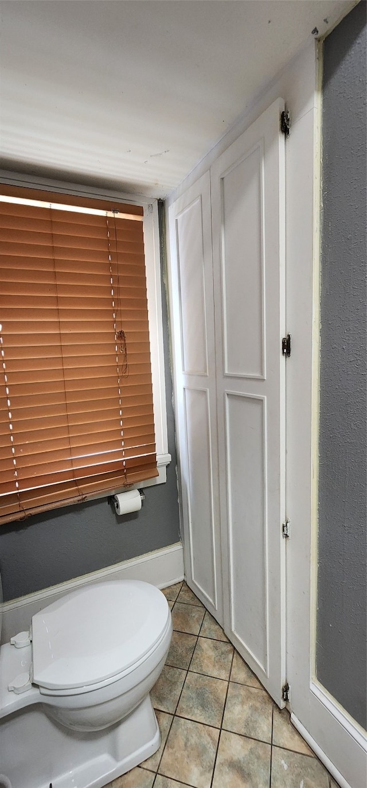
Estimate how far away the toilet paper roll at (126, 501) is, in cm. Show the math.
Edges: (113, 504), (142, 497)
Physical size ≈ 14.6 cm
Size in the image = √((142 − 113)² + (504 − 497)²) = 30 px
Focal length ≈ 340 px
Distance from the camera = focal length × physical size ÷ size in the image = 340 × 14.6 ÷ 30 = 165.5 cm
